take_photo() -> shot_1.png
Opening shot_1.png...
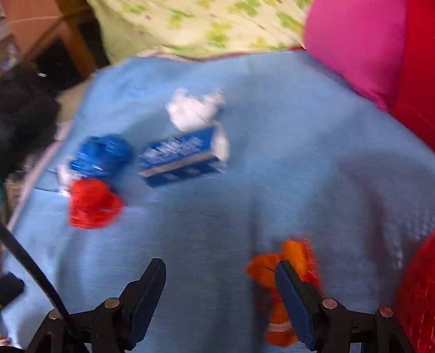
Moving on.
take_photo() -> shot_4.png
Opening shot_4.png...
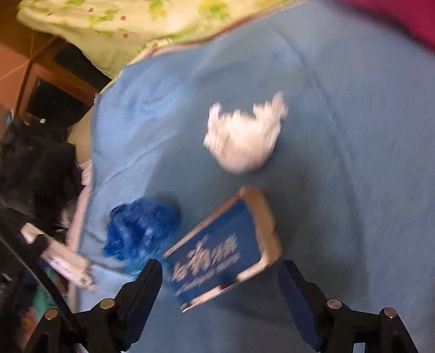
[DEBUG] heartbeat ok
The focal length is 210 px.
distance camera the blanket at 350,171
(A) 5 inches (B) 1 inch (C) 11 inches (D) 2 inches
A

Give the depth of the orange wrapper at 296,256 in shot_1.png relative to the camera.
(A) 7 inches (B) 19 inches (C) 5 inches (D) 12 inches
C

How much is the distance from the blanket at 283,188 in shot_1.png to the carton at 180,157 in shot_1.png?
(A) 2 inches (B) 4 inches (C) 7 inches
B

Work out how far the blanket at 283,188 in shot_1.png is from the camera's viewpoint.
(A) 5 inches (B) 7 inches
B

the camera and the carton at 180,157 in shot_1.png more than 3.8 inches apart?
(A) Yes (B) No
A

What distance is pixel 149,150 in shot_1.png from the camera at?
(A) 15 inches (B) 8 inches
B

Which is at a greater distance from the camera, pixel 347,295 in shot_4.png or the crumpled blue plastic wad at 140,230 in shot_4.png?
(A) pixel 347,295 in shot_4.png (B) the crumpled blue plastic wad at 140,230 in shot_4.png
B

